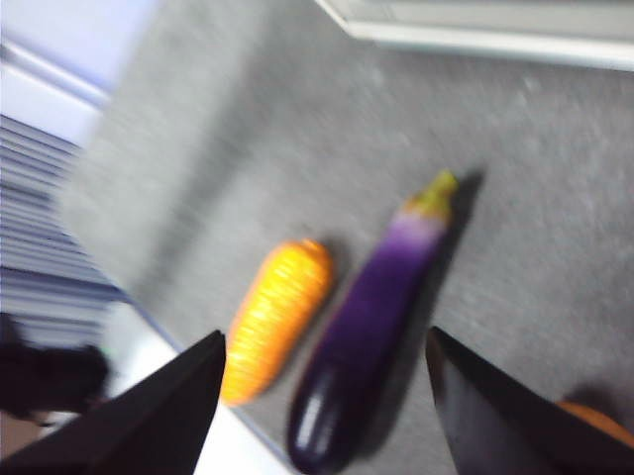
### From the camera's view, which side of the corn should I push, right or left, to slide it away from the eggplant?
Right

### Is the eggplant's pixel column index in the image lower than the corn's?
No

